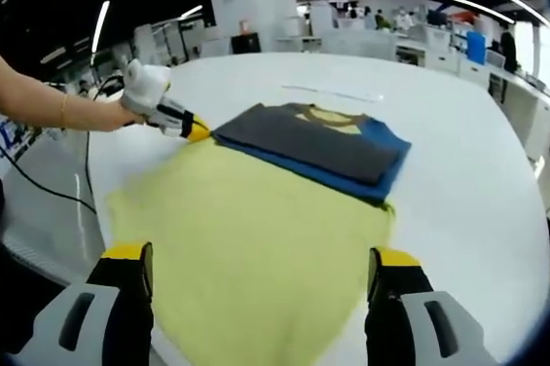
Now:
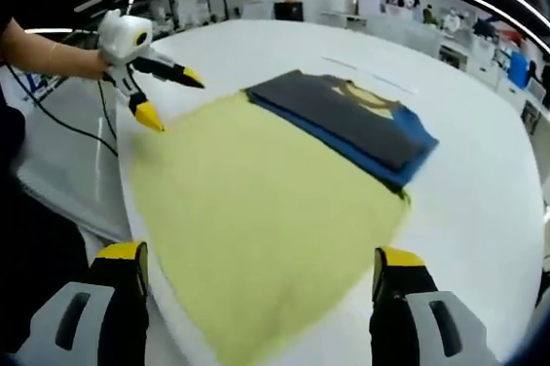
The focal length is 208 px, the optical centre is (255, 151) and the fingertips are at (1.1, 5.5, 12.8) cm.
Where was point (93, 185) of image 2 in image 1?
[80, 248]
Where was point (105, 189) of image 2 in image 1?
[91, 250]
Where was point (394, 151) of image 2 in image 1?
[367, 165]
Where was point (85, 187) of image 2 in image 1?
[71, 251]
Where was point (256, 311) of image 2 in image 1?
[262, 347]
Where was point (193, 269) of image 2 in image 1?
[189, 318]
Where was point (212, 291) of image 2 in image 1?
[213, 336]
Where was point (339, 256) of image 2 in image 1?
[332, 281]
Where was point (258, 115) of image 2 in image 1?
[226, 156]
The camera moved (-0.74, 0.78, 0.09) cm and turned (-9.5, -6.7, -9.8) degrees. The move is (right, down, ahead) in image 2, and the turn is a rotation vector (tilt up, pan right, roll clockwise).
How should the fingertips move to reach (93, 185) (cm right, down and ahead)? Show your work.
Match in image 1: (80, 248)
Lens distortion: too large to triangulate
Depth ≈ 21.6 cm
Right of the camera ≈ -22.0 cm
Down from the camera ≈ 4.6 cm
Offset = (right, down, depth) − fingertips = (-22.0, 4.6, 21.6) − (1.1, 5.5, 12.8) = (-23.1, -0.9, 8.8) cm
Between the fingers? no
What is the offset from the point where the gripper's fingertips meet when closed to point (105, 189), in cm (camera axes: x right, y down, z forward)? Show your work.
Match in image 1: (91, 250)
Lens distortion: too large to triangulate
Depth ≈ 23.3 cm
Right of the camera ≈ -21.1 cm
Down from the camera ≈ 5.3 cm
Offset = (right, down, depth) − fingertips = (-21.1, 5.3, 23.3) − (1.1, 5.5, 12.8) = (-22.2, -0.2, 10.5) cm
Between the fingers? no
